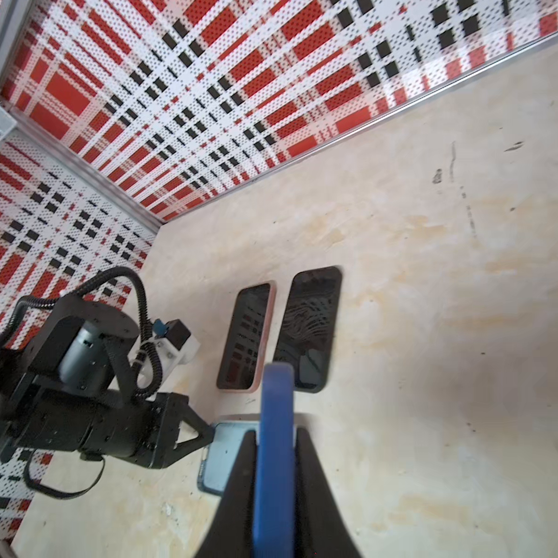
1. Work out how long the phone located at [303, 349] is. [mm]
The overall length of the phone located at [303, 349] works out to 144 mm.
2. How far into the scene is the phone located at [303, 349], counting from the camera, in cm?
The phone located at [303, 349] lies at roughly 36.4 cm from the camera.
